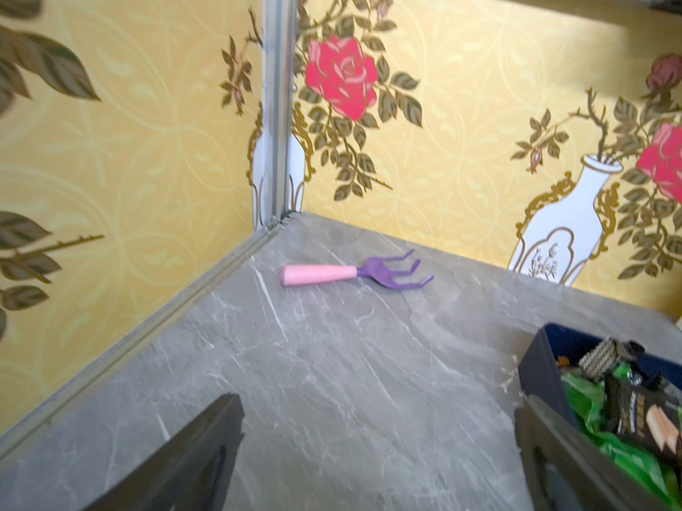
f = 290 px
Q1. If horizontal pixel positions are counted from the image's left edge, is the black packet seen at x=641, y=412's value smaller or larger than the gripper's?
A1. larger

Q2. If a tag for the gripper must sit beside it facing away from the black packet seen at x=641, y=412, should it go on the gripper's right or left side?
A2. left

